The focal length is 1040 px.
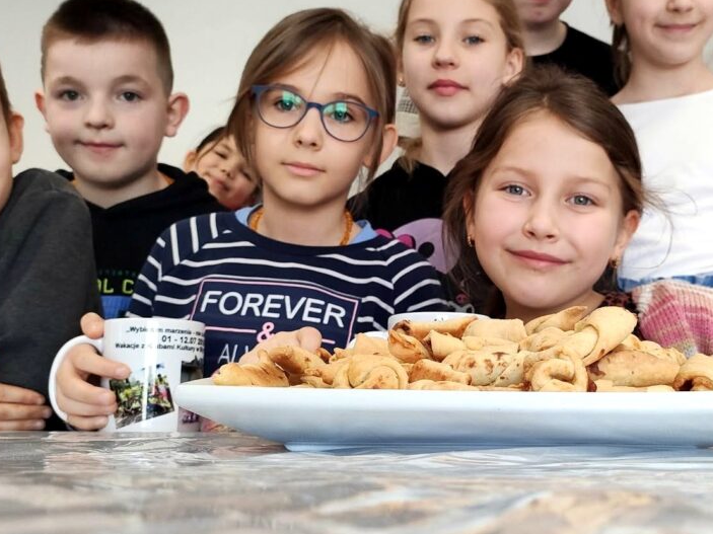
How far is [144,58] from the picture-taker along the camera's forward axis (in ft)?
6.01

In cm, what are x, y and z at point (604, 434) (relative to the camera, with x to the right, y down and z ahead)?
(11, 7, 45)

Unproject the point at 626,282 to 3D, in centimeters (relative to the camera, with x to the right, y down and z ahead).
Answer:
(36, 2, 137)

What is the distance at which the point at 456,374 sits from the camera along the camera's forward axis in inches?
20.9

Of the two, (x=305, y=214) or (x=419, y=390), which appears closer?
(x=419, y=390)

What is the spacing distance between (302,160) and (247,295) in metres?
0.18

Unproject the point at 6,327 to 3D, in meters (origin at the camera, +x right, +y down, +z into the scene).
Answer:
(-0.35, 0.06, 1.09)

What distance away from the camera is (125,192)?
184 cm

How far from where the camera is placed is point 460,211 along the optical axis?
1.32 m

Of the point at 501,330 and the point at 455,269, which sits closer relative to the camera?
the point at 501,330

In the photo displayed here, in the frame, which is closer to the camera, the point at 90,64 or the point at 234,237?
the point at 234,237

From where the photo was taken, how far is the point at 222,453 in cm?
43

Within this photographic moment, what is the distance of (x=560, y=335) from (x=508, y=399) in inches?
5.5

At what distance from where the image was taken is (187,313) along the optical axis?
48.0 inches

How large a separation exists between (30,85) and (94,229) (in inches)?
79.3

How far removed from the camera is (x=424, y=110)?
1533 mm

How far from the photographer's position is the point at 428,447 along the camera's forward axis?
45cm

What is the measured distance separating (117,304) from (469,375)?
1.17 meters

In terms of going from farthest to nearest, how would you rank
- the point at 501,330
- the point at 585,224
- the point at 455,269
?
the point at 455,269
the point at 585,224
the point at 501,330

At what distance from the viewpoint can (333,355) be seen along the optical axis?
680 mm

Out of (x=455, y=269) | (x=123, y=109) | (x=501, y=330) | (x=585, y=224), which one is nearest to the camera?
(x=501, y=330)

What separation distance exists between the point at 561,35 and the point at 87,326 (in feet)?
4.36

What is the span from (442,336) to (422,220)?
0.94 meters
